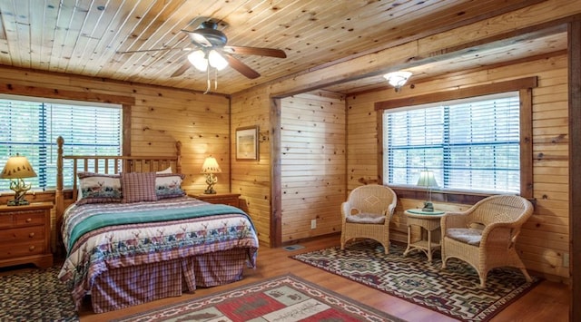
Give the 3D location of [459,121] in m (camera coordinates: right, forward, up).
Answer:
(2.22, 4.44, 0.52)

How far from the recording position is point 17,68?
13.7 ft

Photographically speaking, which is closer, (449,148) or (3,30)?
(3,30)

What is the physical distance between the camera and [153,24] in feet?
9.45

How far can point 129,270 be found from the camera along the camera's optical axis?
2.93 meters

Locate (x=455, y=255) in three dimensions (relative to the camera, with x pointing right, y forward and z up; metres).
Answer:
(1.78, 3.65, -1.02)

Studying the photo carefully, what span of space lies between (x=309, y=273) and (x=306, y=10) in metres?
2.65

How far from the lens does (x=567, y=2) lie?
218 cm

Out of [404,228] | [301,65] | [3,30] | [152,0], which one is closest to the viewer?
[152,0]

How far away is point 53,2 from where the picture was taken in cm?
248

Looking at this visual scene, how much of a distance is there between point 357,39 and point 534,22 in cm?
139

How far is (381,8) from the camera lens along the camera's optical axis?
259 centimetres

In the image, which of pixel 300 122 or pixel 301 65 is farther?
pixel 300 122

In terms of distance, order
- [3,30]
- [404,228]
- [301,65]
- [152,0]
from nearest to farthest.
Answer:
1. [152,0]
2. [3,30]
3. [301,65]
4. [404,228]

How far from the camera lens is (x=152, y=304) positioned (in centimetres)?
296

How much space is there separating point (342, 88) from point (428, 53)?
246 centimetres

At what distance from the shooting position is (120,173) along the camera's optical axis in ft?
14.5

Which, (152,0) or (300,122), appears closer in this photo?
(152,0)

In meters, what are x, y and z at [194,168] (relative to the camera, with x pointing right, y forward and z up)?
(-1.55, 5.47, -0.12)

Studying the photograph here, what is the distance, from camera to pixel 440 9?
2.58 metres

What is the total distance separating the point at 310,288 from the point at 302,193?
211cm

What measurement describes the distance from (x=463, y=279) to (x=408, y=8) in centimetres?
269

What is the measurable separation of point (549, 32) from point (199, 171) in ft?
15.4
